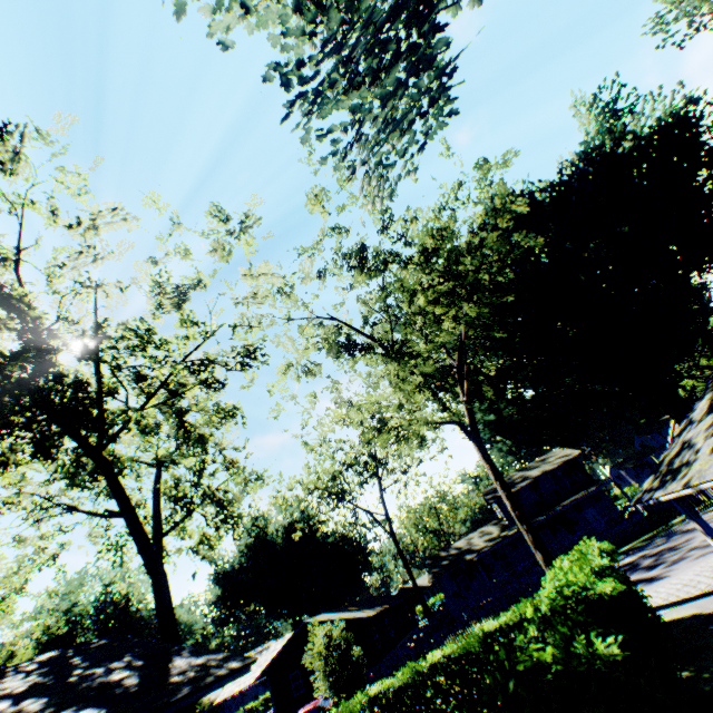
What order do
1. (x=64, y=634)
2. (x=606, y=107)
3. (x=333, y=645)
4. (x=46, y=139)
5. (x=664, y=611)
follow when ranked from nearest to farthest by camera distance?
(x=664, y=611) < (x=46, y=139) < (x=333, y=645) < (x=606, y=107) < (x=64, y=634)

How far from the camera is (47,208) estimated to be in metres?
13.6

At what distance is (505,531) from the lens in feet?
123

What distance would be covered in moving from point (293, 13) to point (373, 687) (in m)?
20.5

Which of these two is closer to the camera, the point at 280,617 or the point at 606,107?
the point at 606,107

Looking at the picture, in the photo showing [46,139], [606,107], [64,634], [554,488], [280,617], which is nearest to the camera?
[46,139]

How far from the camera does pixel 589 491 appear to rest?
1329 inches

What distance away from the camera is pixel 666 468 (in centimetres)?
810

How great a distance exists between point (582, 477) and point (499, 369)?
1759cm

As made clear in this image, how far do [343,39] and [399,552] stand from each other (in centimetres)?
5304

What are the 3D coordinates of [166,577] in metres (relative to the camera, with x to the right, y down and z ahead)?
(-6.91, 8.04, 12.96)

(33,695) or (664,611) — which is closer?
(33,695)

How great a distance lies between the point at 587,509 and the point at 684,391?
25623 millimetres

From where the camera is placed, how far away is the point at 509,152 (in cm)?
2006

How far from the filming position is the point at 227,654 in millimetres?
6020

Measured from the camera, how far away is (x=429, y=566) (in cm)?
4175

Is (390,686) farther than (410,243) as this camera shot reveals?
No

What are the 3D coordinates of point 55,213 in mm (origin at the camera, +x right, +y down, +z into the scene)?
(-11742, -5578, 13891)

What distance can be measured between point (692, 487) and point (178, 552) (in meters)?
20.5

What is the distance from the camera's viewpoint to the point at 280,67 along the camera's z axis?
654cm

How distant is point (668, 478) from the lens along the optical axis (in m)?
7.51

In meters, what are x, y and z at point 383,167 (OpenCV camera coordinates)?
(0.80, -5.54, 10.45)

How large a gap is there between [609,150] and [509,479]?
34952mm
